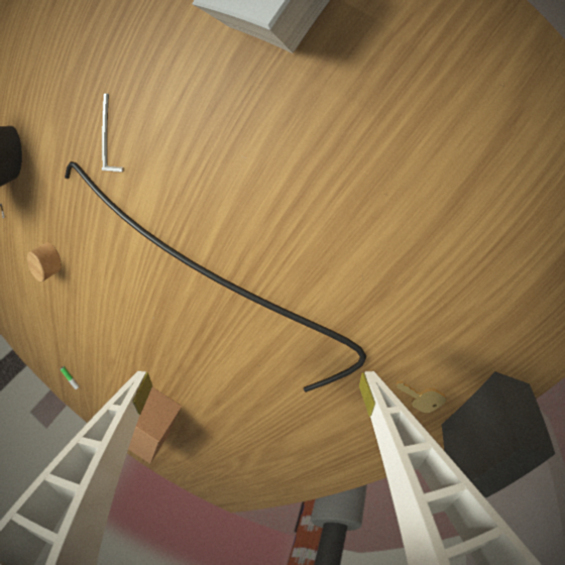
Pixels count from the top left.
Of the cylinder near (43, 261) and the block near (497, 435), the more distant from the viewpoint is the cylinder.
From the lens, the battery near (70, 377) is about 0.373 metres away.
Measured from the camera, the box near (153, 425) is 0.263 metres away.
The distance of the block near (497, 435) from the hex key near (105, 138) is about 0.340 metres.
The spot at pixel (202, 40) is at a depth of 0.120 metres.
